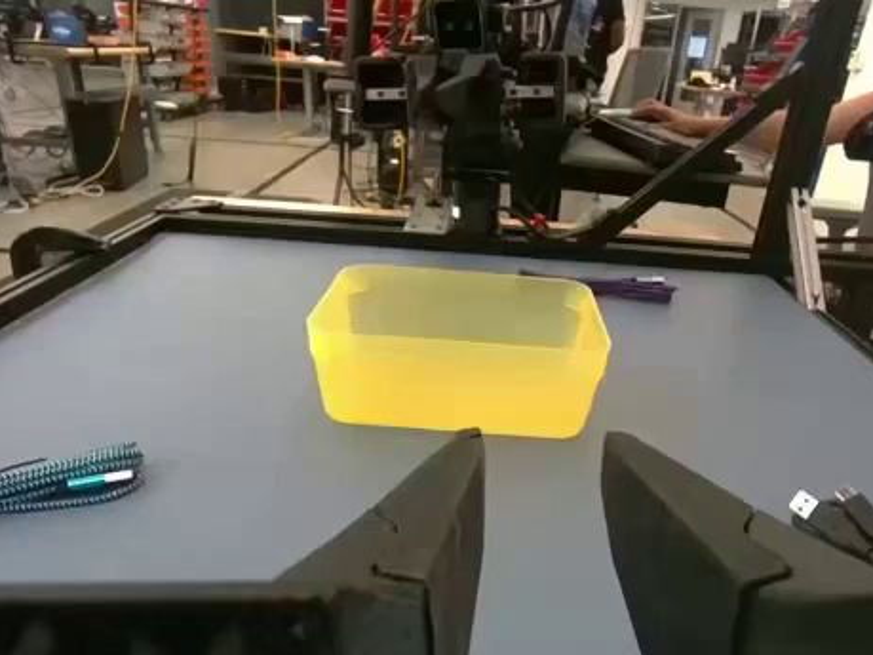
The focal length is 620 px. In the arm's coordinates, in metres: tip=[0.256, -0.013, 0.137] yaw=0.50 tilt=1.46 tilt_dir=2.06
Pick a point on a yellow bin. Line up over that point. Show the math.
Yellow bin: pixel (453, 351)
Spot straight below the gripper: below the image
Gap right in the image: about -0.025 m
Gap up in the image: about 0.252 m
Image right, in the arm's axes = (cos(yaw), sin(yaw)) = (cos(0.50), sin(0.50)) = (0.878, 0.479)
Image up, in the arm's axes = (-sin(yaw), cos(yaw)) = (-0.479, 0.878)
Move = gap right * image right + gap up * image up = -0.025 * (0.878, 0.479) + 0.252 * (-0.479, 0.878) = (-0.143, 0.209) m
New position = tip + move = (0.256, -0.013) + (-0.143, 0.209) = (0.113, 0.196) m
Distance to move = sqrt((-0.143)^2 + 0.209^2) = 0.253 m
Lined up to begin with (within 0.02 m)? 0.253 >= 0.02, so no
